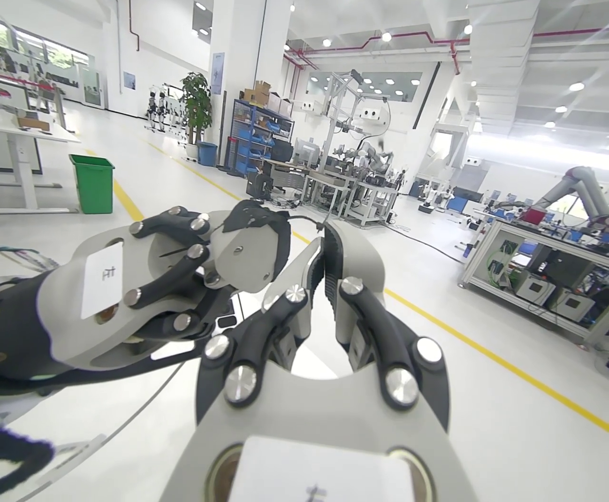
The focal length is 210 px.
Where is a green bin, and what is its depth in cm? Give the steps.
Position in the image: (93, 171)
Edge pixels: (91, 156), (91, 213)
Span in the image = 213 − 156 = 57 px
True span ≈ 53.1 cm
Distance = focal length × true span / span in the image = 210 × 53.1 / 57 = 195.6 cm
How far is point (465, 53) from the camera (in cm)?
482.4
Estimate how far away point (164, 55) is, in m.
5.88
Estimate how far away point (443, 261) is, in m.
3.42
